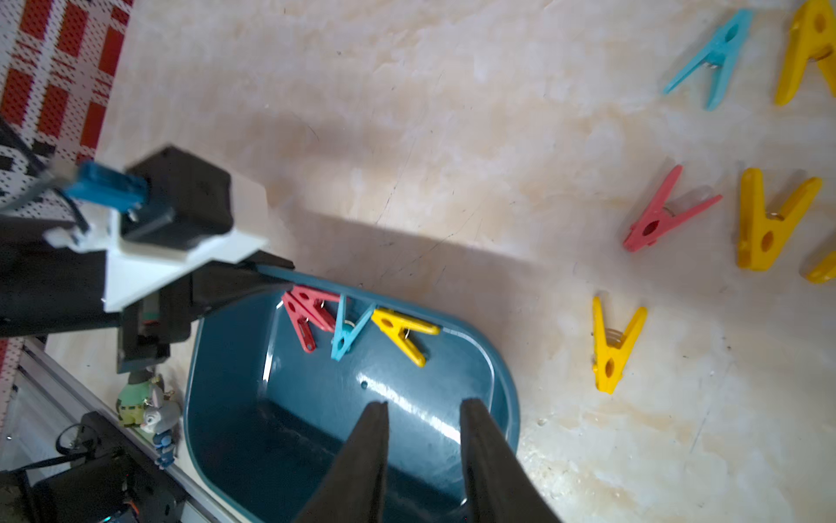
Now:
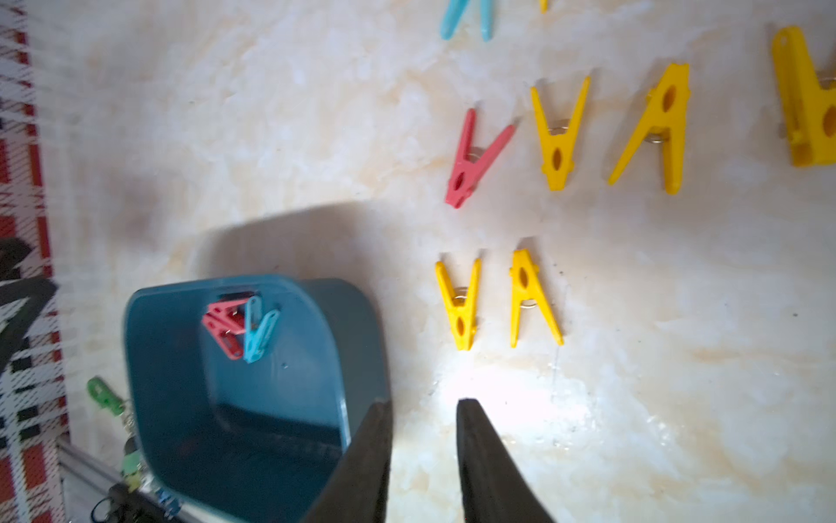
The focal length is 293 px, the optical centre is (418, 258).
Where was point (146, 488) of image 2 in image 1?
[149, 428]
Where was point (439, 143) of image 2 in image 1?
[625, 185]
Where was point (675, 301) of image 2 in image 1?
out of view
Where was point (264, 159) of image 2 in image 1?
[411, 134]
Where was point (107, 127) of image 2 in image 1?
[223, 42]
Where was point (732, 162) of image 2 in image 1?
out of view
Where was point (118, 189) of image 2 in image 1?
[213, 106]
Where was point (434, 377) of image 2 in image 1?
[550, 408]
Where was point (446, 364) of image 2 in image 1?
[570, 399]
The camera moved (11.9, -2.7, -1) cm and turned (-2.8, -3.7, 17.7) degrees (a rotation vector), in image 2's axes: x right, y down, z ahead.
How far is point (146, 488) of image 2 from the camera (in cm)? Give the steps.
Same point in image 1: (149, 428)
Lens distortion: small, but non-square pixels can throw off triangulation
Depth ≈ 34.4 cm
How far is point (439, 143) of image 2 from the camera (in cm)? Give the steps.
Same point in image 1: (625, 185)
Lens distortion: small
With the camera's turn undone = (625, 185) rotated by (2.8, 3.7, -17.7) degrees = (622, 99)
Shift in x = 622 − 439 = 183 px
Pixels from centre = 622 − 418 = 204 px
Depth = (focal length × move right − pixels from centre × move ahead) / shift = (293 × 11.9 − 204 × (-1)) / 183 = (3486.7 − (-204)) / 183 = 3690.7 / 183 = 20.2 cm
